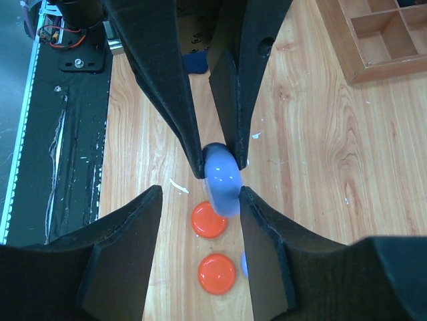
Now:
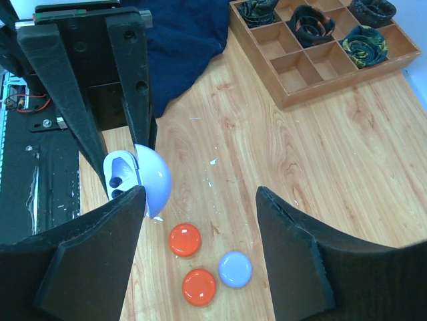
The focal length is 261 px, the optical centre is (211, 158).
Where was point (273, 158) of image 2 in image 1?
[329, 143]
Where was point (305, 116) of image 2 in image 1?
[379, 97]
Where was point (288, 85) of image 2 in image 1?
[366, 55]
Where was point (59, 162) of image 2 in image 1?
[86, 109]
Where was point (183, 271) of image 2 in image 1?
[202, 252]
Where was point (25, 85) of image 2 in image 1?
[61, 17]
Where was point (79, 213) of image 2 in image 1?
[100, 170]
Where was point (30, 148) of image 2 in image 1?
[59, 88]
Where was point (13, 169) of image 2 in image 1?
[40, 109]
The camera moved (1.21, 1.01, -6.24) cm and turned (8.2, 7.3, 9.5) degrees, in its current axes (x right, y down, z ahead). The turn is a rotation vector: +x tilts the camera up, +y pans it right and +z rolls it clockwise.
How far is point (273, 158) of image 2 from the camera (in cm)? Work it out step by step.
In image 1: (329, 143)
Lens distortion: small
Without the rotation = (329, 143) rotated by (-8.2, -7.3, -9.5) degrees = (290, 164)
Shift in x = 290 - 273 = 17 px
Pixels from centre = 290 - 211 = 79 px
Depth = (focal length · move right - pixels from centre · move ahead) / shift = (261 · 1.21 - 79 · (-6.24)) / 17 = (315.81 - (-492.96)) / 17 = 808.77 / 17 = 47.6 cm
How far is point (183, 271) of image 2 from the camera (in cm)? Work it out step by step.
In image 1: (202, 252)
Lens distortion: small
Without the rotation = (202, 252) rotated by (-8.2, -7.3, -9.5) degrees = (187, 301)
Shift in y = 301 - 271 = 30 px
Pixels from centre = 301 - 158 = 143 px
Depth = (focal length · move down - pixels from centre · move ahead) / shift = (261 · 1.01 - 143 · (-6.24)) / 30 = (263.61 - (-892.32)) / 30 = 1155.93 / 30 = 38.5 cm
